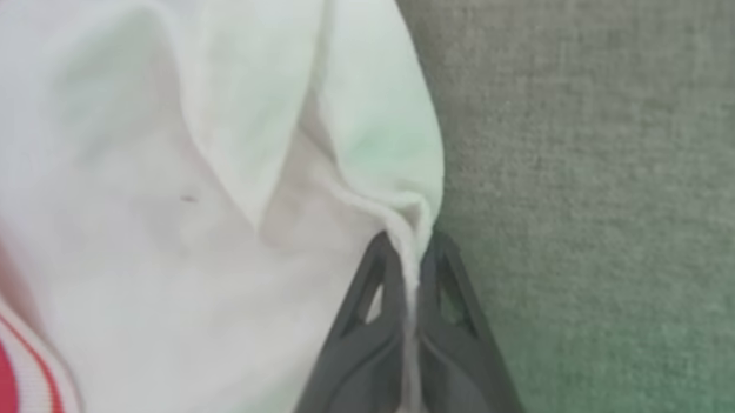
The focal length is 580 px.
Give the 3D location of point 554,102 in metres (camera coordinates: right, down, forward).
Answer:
(0.028, -0.016, 0.086)

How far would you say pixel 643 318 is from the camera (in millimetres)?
82

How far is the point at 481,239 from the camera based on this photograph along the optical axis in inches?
3.57

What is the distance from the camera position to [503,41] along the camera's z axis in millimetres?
90

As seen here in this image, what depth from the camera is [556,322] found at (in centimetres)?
8.8

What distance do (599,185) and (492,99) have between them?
2.1cm

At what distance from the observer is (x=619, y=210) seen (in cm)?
8.3

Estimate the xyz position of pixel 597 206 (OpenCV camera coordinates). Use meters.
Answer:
(0.034, 0.000, 0.085)

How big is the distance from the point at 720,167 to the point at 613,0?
0.094ft

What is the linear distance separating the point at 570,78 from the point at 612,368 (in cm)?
4.3

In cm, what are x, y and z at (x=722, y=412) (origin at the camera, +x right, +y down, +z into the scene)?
(4.8, 2.8, 7.8)

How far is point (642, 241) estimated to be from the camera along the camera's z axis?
0.082 m

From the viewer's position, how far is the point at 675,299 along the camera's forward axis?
80mm

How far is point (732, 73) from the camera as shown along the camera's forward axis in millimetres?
77

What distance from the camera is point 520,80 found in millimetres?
88

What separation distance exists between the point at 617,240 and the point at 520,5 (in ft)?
0.128
